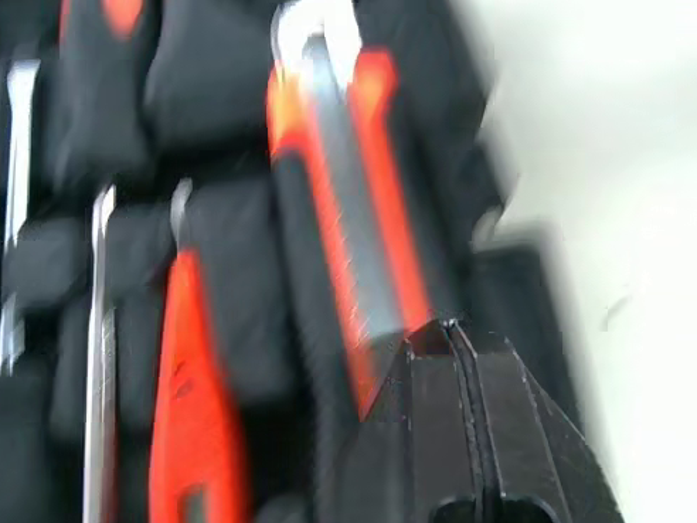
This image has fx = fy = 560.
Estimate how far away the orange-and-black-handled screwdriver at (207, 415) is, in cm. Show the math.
Physical size ≈ 1.5 cm
Opposite edges: (156, 415), (237, 415)
Size in the image = 237 − 156 = 81 px
Distance from the camera = focal length × physical size / size in the image = 560 × 1.5 / 81 = 10.4 cm
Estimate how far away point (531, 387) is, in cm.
7.2
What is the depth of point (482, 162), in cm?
12.1
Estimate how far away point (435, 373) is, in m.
0.07
